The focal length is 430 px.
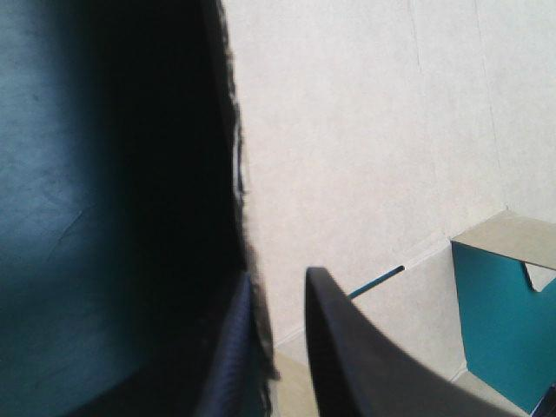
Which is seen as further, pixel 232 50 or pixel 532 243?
pixel 532 243

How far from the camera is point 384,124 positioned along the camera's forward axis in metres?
0.29

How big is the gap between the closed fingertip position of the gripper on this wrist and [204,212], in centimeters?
9.2

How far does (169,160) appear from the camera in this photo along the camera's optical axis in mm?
193

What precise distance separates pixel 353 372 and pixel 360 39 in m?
0.24

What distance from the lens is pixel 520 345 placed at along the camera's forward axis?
0.42m

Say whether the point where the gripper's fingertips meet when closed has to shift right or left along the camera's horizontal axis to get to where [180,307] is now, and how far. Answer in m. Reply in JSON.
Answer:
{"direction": "left", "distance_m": 0.044}

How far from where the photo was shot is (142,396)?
2.48 inches

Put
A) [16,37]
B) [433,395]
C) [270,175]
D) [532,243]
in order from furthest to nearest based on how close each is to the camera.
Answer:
[532,243], [270,175], [16,37], [433,395]

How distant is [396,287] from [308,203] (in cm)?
10.2

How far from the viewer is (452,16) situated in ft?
1.10

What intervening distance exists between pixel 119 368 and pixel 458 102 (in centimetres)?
30.1

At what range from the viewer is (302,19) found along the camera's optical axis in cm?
24.2

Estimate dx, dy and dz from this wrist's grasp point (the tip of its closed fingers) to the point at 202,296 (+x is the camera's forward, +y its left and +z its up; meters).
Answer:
(0.083, 0.035, -0.020)

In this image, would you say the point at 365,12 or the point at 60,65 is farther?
the point at 365,12

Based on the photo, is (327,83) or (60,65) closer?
(60,65)

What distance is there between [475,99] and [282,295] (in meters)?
0.24

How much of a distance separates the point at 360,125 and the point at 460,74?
126mm

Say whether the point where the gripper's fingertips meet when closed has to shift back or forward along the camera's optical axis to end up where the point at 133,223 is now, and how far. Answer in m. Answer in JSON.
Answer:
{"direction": "forward", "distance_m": 0.062}

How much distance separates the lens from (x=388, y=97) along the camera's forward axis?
0.951ft

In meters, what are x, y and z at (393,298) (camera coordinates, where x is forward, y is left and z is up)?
(0.296, -0.082, -0.077)

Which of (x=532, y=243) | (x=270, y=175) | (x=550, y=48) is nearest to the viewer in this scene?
(x=270, y=175)

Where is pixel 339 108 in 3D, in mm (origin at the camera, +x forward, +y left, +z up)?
(261, -39, 48)

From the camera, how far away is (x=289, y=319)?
0.784ft

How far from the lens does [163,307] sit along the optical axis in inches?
7.54

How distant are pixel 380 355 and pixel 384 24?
0.26 metres

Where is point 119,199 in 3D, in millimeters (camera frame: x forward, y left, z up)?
(179, 64, -5)
